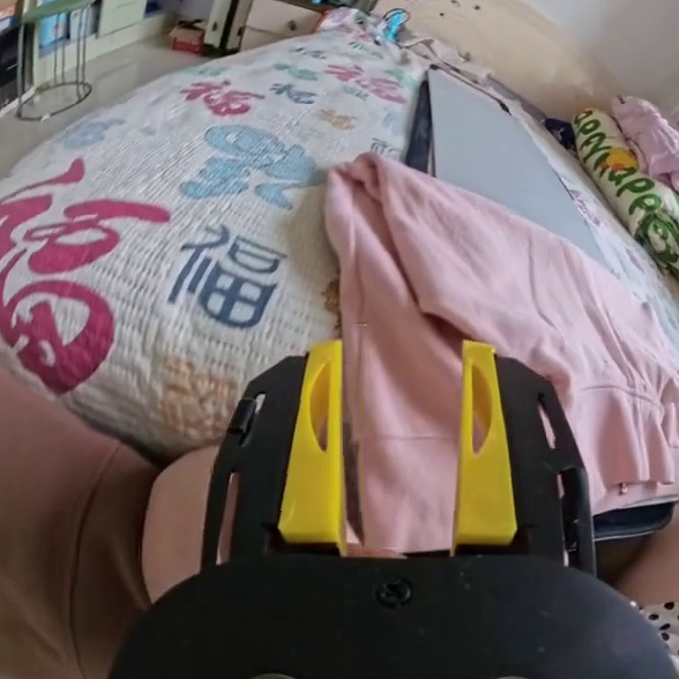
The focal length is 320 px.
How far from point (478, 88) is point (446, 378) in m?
2.517

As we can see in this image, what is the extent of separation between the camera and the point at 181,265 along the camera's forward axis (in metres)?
0.360

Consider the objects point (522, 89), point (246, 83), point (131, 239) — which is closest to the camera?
point (131, 239)

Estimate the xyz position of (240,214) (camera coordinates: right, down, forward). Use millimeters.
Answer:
(-147, -178, 445)

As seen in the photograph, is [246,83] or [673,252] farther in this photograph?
[673,252]

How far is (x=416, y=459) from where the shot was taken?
317 mm

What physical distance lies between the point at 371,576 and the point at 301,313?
344 mm

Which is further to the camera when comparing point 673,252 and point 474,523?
point 673,252

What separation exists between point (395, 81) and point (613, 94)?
9.525ft

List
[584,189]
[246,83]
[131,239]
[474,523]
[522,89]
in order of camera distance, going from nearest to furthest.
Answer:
[474,523] → [131,239] → [246,83] → [584,189] → [522,89]

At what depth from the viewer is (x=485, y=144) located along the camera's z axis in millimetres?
933

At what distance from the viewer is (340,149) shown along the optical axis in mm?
626

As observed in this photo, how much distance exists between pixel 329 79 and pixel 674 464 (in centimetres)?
148.1

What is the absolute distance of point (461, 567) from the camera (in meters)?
0.047

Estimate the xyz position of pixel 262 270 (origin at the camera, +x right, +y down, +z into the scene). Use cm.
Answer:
(-9.7, -8.4, 39.7)

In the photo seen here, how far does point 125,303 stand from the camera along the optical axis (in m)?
0.319

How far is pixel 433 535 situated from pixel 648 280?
179.4 centimetres

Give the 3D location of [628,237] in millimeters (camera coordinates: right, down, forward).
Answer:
(1808, -669, 1455)

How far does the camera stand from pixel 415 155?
704 millimetres

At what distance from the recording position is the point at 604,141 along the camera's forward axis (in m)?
1.722

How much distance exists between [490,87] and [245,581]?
3299 millimetres

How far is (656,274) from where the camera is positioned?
4.490 ft

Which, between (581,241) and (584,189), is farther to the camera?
(584,189)
